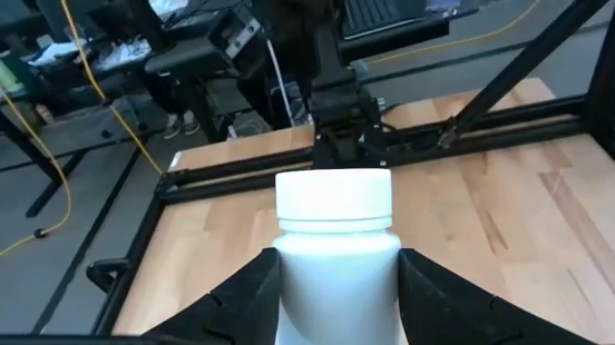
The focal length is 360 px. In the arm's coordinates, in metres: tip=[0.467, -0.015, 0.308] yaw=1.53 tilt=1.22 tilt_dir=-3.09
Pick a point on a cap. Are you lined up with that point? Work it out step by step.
Cap: at (332, 195)
Spot straight below the gripper: (327, 267)
Error right in the picture ≈ 0.006 m
Error up in the picture ≈ 0.007 m
Picture right, in the arm's axes = (cos(yaw), sin(yaw)) = (cos(1.53), sin(1.53)) = (0.041, 0.999)
Picture up, in the arm's axes = (-sin(yaw), cos(yaw)) = (-0.999, 0.041)
Move = error right × picture right + error up × picture up = 0.006 × (0.041, 0.999) + 0.007 × (-0.999, 0.041) = (-0.007, 0.006) m
New position = tip + move = (0.467, -0.015) + (-0.007, 0.006) = (0.460, -0.009) m
Length of the move = √((-0.007)² + 0.006²) = 0.009 m
Lined up (within 0.02 m)? 0.009 < 0.02, so yes
